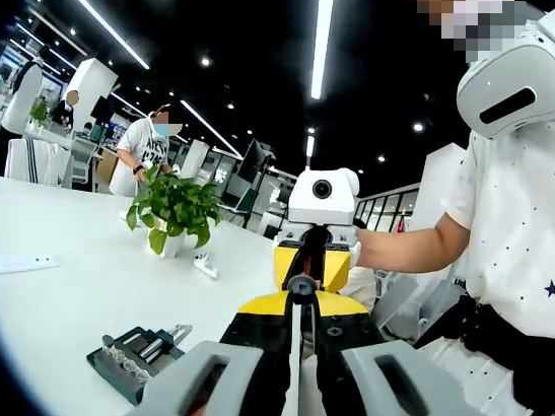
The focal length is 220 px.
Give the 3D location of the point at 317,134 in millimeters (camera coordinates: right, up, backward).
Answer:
(759, 1439, -3954)

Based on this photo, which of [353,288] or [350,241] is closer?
[350,241]

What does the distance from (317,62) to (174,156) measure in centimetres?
513.4

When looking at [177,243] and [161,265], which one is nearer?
[161,265]

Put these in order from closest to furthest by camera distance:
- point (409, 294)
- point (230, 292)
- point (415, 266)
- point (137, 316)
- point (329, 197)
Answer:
point (329, 197)
point (415, 266)
point (137, 316)
point (230, 292)
point (409, 294)

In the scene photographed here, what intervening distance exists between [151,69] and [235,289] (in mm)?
4849

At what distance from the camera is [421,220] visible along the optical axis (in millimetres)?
2183

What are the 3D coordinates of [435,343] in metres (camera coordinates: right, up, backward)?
(0.182, -0.166, -0.163)

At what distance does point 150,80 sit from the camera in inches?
145.13

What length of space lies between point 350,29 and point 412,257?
2.332 meters

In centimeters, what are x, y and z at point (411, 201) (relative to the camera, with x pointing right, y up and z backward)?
(248.7, 10.8, -343.1)

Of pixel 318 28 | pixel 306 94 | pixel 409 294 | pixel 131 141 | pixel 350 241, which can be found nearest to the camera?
pixel 350 241

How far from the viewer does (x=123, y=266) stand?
0.470 meters

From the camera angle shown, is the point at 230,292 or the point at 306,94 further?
the point at 306,94

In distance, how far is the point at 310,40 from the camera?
1900 mm

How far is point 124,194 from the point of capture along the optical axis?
121.2cm

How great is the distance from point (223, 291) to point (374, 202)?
17.313 feet

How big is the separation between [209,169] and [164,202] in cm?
528.8

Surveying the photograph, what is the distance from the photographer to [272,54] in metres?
2.333

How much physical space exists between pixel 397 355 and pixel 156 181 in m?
0.750

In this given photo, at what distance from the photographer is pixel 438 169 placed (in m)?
2.181

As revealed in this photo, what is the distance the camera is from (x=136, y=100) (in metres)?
4.584

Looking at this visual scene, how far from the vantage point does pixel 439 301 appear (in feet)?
4.258
